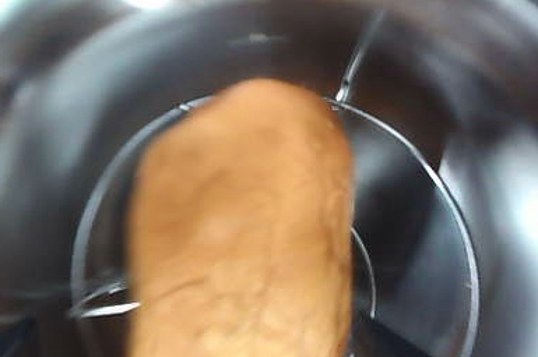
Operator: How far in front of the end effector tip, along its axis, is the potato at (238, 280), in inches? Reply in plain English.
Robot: The along-axis distance from the fingertips to the potato at (238, 280) works out to 0.5 in.
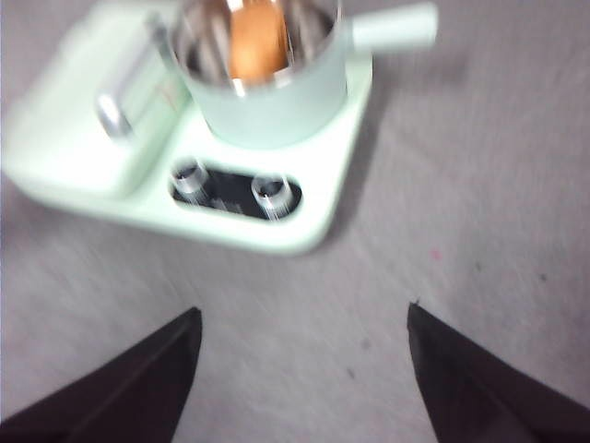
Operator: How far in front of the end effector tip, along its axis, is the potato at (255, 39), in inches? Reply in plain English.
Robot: The along-axis distance from the fingertips to the potato at (255, 39) works out to 11.4 in.
